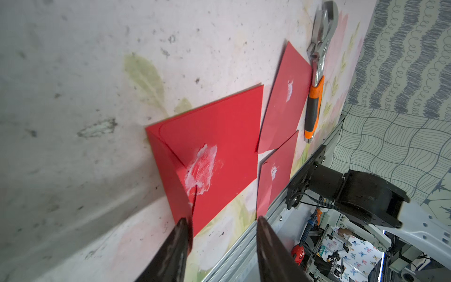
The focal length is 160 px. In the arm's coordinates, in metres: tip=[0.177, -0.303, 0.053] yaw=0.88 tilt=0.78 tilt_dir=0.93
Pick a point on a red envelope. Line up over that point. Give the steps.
Red envelope: at (204, 143)
Where the gripper would land: (185, 190)
Gap right in the image ≈ 0.020 m
Gap up in the image ≈ 0.032 m
Image right, in the arm's axes = (cos(yaw), sin(yaw)) = (cos(0.88), sin(0.88)) = (0.637, 0.771)
Image up, in the arm's axes = (-sin(yaw), cos(yaw)) = (-0.771, 0.637)
Move = gap right × image right + gap up × image up = 0.020 × (0.637, 0.771) + 0.032 × (-0.771, 0.637) = (-0.012, 0.036) m
New position = tip + move = (0.177, -0.303) + (-0.012, 0.036) = (0.165, -0.267) m
Distance to move = √((-0.012)² + 0.036²) = 0.038 m
Lined up before moving (within 0.02 m)? 0.038 ≥ 0.02, so no
